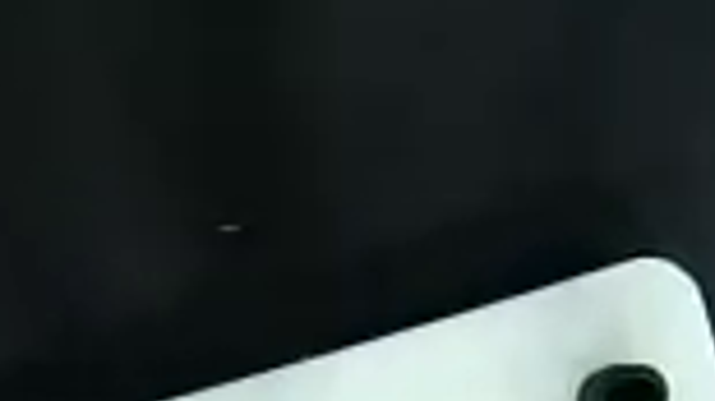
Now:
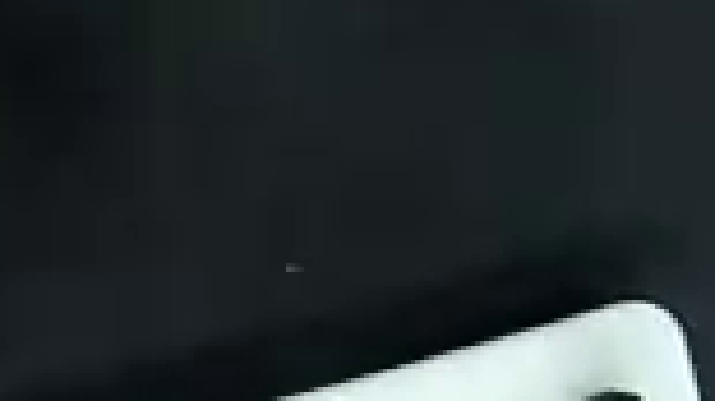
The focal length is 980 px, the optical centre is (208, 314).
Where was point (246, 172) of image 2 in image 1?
[184, 124]
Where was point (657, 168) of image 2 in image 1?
[660, 110]
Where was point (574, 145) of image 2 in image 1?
[564, 85]
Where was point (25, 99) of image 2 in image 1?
out of view
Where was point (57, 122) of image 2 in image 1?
out of view
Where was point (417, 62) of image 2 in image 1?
out of view
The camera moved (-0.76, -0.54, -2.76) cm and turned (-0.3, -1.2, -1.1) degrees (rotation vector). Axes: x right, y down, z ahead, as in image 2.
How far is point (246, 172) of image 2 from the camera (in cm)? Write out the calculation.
Same point in image 1: (184, 124)
Lens distortion: small
Corrected for the turn = (184, 124) rotated by (0.3, 1.2, 1.1) degrees = (208, 118)
Disparity in y = 118 - 172 = -54 px
Pixels from centre = 118 - 314 = -196 px
Depth = (focal length × move down - pixels from centre × move ahead) / disparity = (980 × (-0.54) - (-196) × (-2.76)) / (-54) = (-529.2 - 540.96) / (-54) = -1070.16 / (-54) = 19.8 cm
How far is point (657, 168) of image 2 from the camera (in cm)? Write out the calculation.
Same point in image 1: (660, 110)
Lens distortion: too large to triangulate
Depth ≈ 18.2 cm
